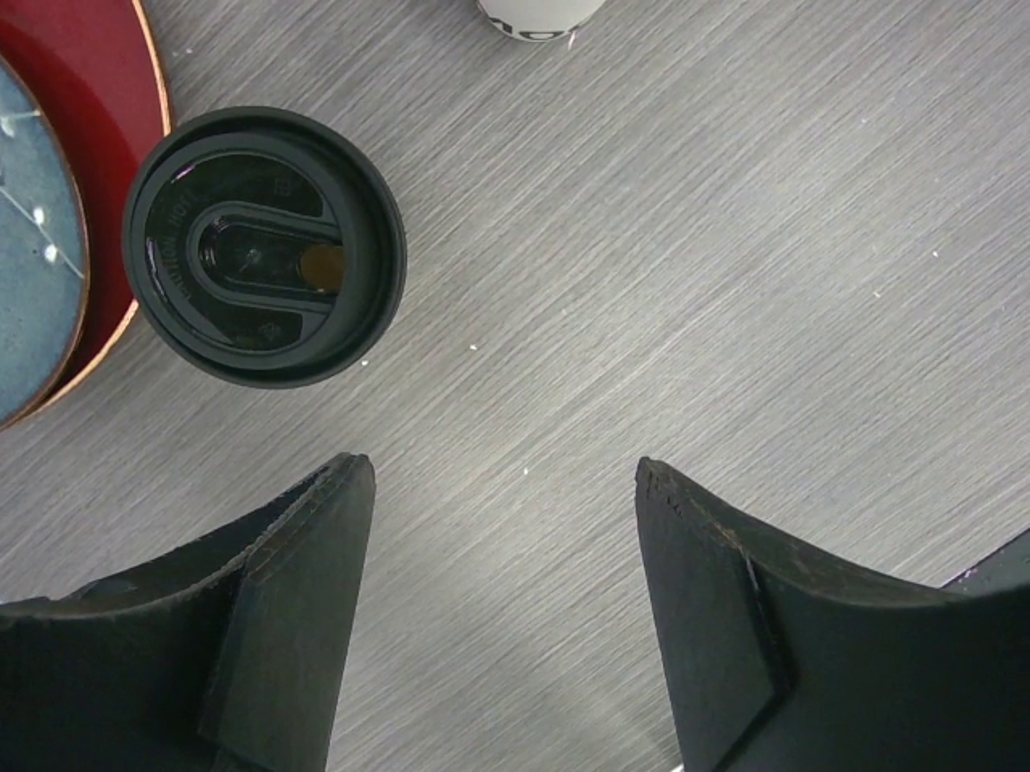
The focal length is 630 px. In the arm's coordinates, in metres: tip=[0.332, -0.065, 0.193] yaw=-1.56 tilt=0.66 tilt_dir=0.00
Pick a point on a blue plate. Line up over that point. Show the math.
Blue plate: at (44, 272)
Where the gripper would land: (501, 348)
Gap right in the picture ≈ -0.209 m
Gap up in the picture ≈ 0.039 m
Picture right, in the arm's axes = (cos(yaw), sin(yaw)) = (cos(-1.56), sin(-1.56)) = (0.011, -1.000)
Picture up, in the arm's axes = (-sin(yaw), cos(yaw)) = (1.000, 0.011)
Move = gap right × picture right + gap up × picture up = -0.209 × (0.011, -1.000) + 0.039 × (1.000, 0.011) = (0.037, 0.209) m
Goal = tip + move = (0.332, -0.065) + (0.037, 0.209) = (0.369, 0.144) m
Length of the move = √(0.037² + 0.209²) = 0.212 m
Lined up before the move (within 0.02 m)? 0.212 ≥ 0.02, so no
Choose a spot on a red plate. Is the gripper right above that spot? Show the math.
Red plate: at (84, 55)
Where the gripper would land: (501, 348)
Gap right in the picture ≈ -0.187 m
Gap up in the picture ≈ 0.134 m
Picture right, in the arm's axes = (cos(yaw), sin(yaw)) = (cos(-1.56), sin(-1.56)) = (0.011, -1.000)
Picture up, in the arm's axes = (-sin(yaw), cos(yaw)) = (1.000, 0.011)
Move = gap right × picture right + gap up × picture up = -0.187 × (0.011, -1.000) + 0.134 × (1.000, 0.011) = (0.132, 0.188) m
Goal = tip + move = (0.332, -0.065) + (0.132, 0.188) = (0.464, 0.123) m
Length of the move = √(0.132² + 0.188²) = 0.230 m
Lined up (within 0.02 m)? 0.230 ≥ 0.02, so no
